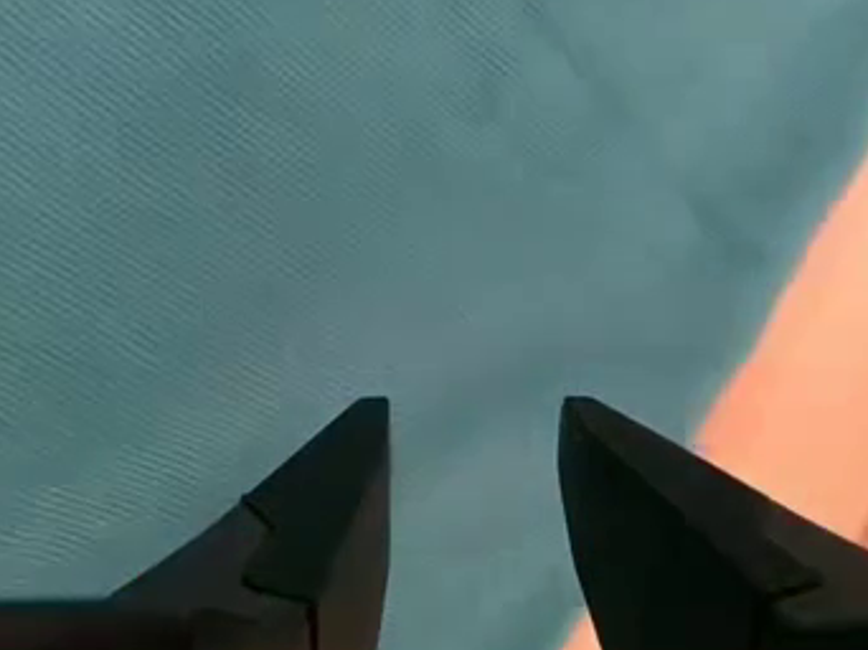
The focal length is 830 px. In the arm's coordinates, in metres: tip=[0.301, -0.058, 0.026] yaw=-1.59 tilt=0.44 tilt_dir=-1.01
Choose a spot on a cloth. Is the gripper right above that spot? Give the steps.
Cloth: at (138, 140)
Where the gripper would land: (384, 384)
Error right in the image ~ -0.040 m
Error up in the image ~ 0.041 m
Image right, in the arm's axes = (cos(yaw), sin(yaw)) = (cos(-1.59), sin(-1.59)) = (-0.019, -1.000)
Image up, in the arm's axes = (-sin(yaw), cos(yaw)) = (1.000, -0.019)
Move = error right * image right + error up * image up = -0.040 * (-0.019, -1.000) + 0.041 * (1.000, -0.019) = (0.042, 0.039) m
Target = tip + move = (0.301, -0.058) + (0.042, 0.039) = (0.343, -0.019) m
Distance to move = sqrt(0.042**2 + 0.039**2) = 0.057 m
Lined up (within 0.02 m)? 0.057 >= 0.02, so no
